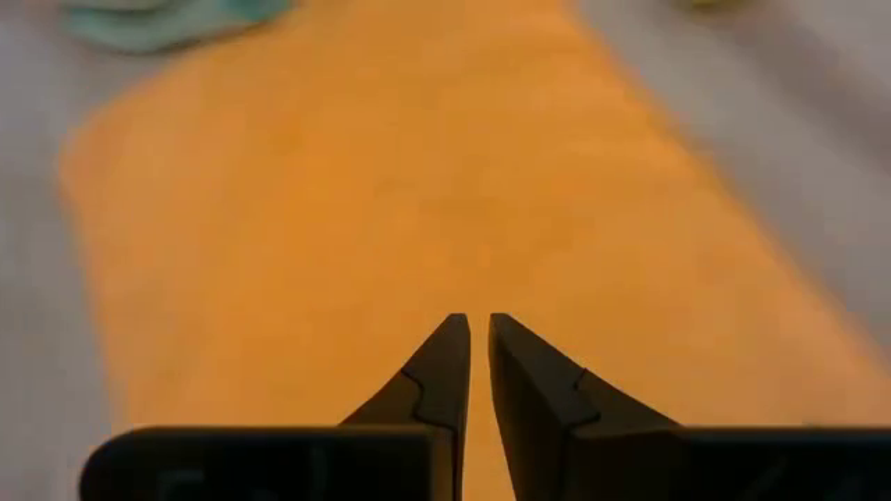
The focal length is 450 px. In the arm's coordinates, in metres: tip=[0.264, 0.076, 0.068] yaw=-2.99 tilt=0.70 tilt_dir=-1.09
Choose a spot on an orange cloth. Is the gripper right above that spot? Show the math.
Orange cloth: at (400, 162)
Where the gripper would land: (522, 354)
Gap right in the image: about -0.055 m
Gap up in the image: about 0.092 m
Image right, in the arm's axes = (cos(yaw), sin(yaw)) = (cos(-2.99), sin(-2.99)) = (-0.989, -0.151)
Image up, in the arm's axes = (-sin(yaw), cos(yaw)) = (0.151, -0.989)
Move = gap right * image right + gap up * image up = -0.055 * (-0.989, -0.151) + 0.092 * (0.151, -0.989) = (0.068, -0.083) m
New position = tip + move = (0.264, 0.076) + (0.068, -0.083) = (0.332, -0.007) m
Length of the move = sqrt(0.068^2 + (-0.083)^2) = 0.107 m
Lined up (within 0.02 m)? 0.107 >= 0.02, so no
